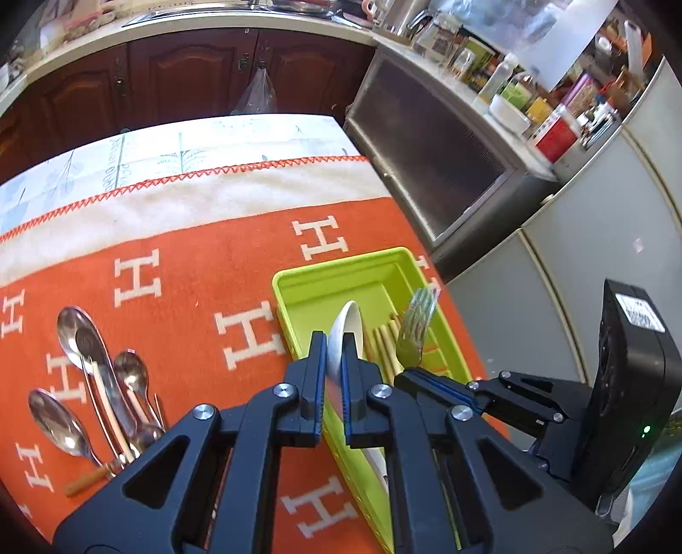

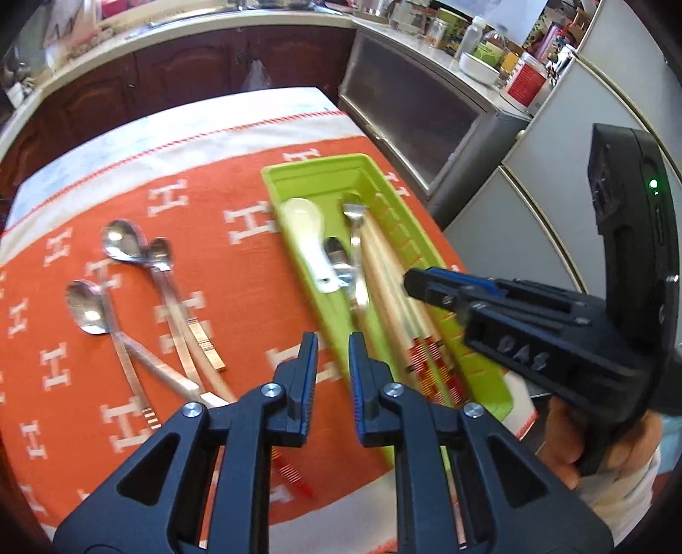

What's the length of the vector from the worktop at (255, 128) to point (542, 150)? 54 cm
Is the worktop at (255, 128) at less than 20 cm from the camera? No.
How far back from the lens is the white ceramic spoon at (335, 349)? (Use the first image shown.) Depth: 11 cm.
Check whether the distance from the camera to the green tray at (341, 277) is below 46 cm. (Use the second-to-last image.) Yes.
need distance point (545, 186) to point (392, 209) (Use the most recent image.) About 41 cm.
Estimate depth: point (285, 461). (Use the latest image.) It's 16 cm away.
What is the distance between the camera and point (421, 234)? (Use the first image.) 68 cm or so.
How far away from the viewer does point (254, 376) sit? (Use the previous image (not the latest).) I'd estimate 17 cm.
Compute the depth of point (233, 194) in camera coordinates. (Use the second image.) It's about 27 cm away.
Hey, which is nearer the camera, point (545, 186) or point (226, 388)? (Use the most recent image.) The closer one is point (226, 388).
